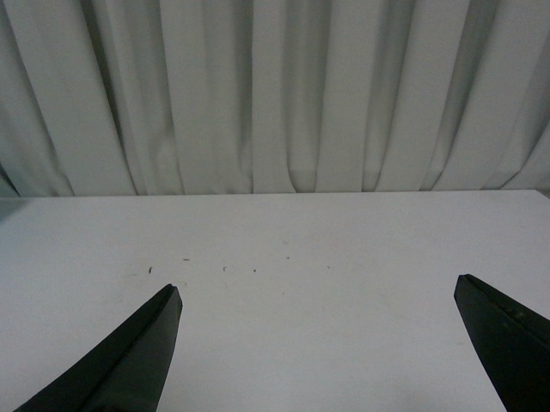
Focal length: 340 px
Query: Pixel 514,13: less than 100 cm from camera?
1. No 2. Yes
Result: 2
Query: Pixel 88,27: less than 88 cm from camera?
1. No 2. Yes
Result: 2
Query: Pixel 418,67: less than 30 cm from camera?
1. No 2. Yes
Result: 1
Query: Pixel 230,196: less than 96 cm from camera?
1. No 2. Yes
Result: 2
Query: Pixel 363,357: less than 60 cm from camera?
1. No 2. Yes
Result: 2
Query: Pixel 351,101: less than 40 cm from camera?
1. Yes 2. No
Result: 2
